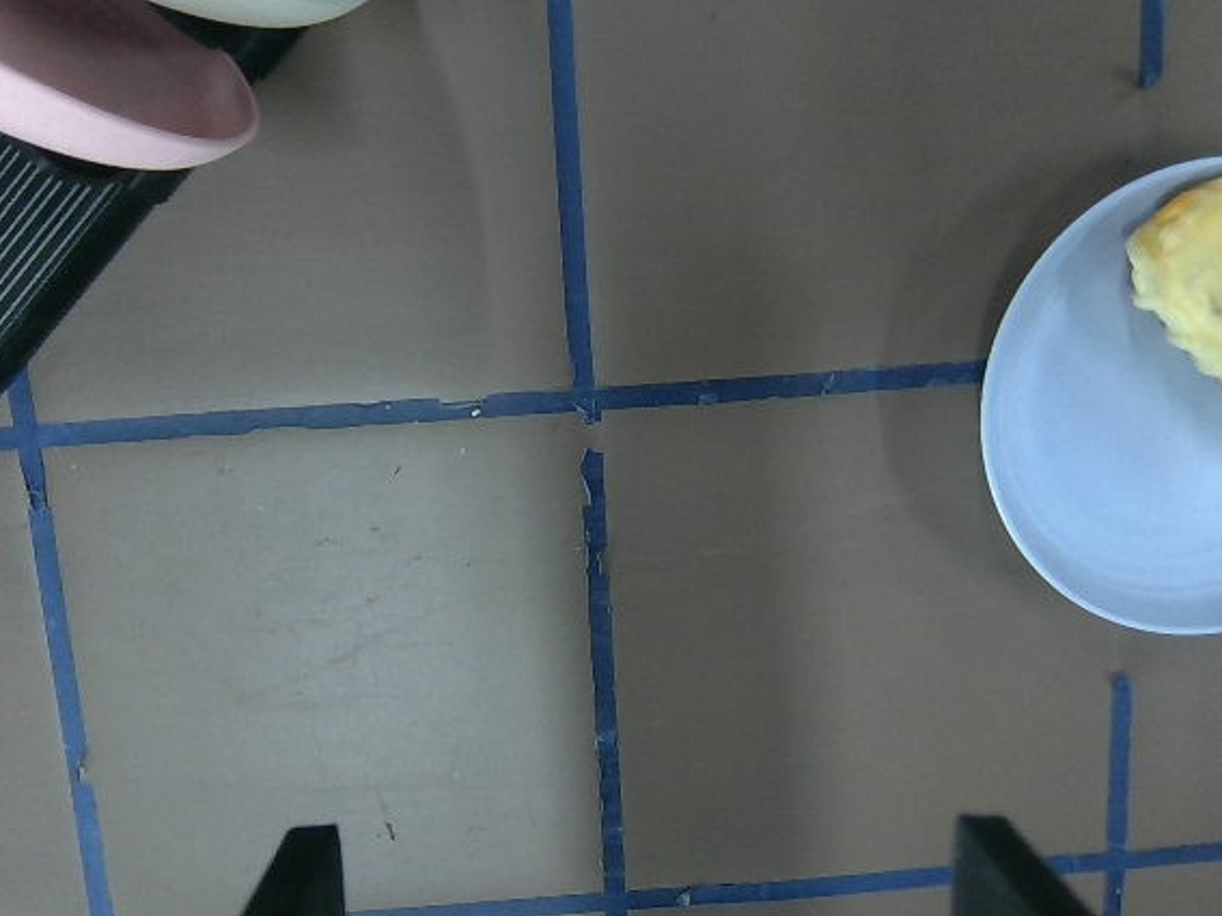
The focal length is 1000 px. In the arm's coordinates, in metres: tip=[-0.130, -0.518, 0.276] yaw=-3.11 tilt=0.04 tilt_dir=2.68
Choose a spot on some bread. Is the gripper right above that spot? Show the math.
Bread: pixel (1186, 251)
Where the gripper would land: (571, 532)
Offset right in the picture ≈ 0.242 m
Offset up in the picture ≈ 0.112 m
Picture right, in the arm's axes = (cos(yaw), sin(yaw)) = (cos(-3.11), sin(-3.11)) = (-1.000, -0.032)
Picture up, in the arm's axes = (-sin(yaw), cos(yaw)) = (0.032, -1.000)
Move = offset right × picture right + offset up × picture up = 0.242 × (-1.000, -0.032) + 0.112 × (0.032, -1.000) = (-0.238, -0.120) m
Goal = tip + move = (-0.130, -0.518) + (-0.238, -0.120) = (-0.368, -0.638) m
Distance to move = √((-0.238)² + (-0.120)²) = 0.267 m
Lined up (within 0.02 m)? 0.267 ≥ 0.02, so no
